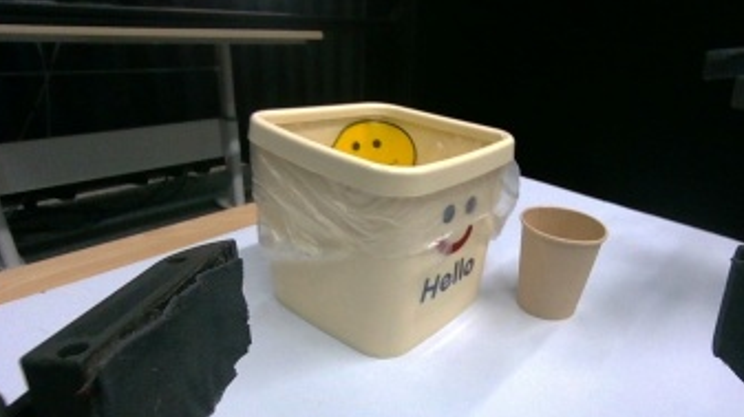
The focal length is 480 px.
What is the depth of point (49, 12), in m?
0.957
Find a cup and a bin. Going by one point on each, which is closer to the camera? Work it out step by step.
Cup: at (561, 263), depth ~ 38.5 cm
Bin: at (380, 237), depth ~ 30.4 cm
Compare the depths: 30.4 < 38.5
Answer: bin
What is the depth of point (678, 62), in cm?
85.4
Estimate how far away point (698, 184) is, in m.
0.887
